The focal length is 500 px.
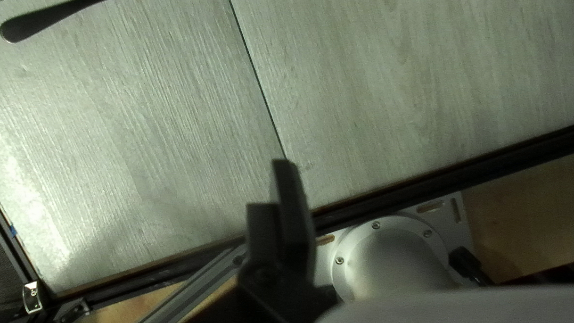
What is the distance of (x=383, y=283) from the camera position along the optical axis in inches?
18.08

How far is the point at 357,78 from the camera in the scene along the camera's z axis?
0.51 m

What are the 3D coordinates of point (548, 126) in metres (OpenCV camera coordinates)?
(0.259, -0.034, 0.538)

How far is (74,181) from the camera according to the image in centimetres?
51.8

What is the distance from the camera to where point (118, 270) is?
55.4 cm

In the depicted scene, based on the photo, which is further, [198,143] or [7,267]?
[7,267]

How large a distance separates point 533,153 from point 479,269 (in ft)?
0.45

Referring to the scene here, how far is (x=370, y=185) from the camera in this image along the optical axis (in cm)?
54.4

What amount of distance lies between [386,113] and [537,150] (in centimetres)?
15.4

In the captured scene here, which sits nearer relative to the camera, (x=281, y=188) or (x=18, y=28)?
(x=281, y=188)

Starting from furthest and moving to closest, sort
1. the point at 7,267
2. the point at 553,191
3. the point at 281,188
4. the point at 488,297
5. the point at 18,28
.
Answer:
the point at 7,267 → the point at 553,191 → the point at 18,28 → the point at 281,188 → the point at 488,297

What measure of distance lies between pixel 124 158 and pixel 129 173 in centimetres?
1.7

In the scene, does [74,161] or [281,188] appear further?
[74,161]

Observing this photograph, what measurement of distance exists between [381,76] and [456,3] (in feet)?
0.30

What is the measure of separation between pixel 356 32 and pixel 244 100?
0.408 feet

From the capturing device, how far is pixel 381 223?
1.771 ft

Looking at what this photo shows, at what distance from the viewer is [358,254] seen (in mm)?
533

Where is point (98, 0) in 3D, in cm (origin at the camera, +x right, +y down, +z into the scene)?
(-17.7, -15.1, 46.3)

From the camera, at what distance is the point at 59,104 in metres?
0.49

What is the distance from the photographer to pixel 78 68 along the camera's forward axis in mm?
482

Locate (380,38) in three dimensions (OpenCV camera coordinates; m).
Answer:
(0.087, -0.117, 0.496)

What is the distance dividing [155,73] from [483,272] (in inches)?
15.98

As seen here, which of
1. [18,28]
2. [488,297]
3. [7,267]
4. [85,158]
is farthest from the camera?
[7,267]
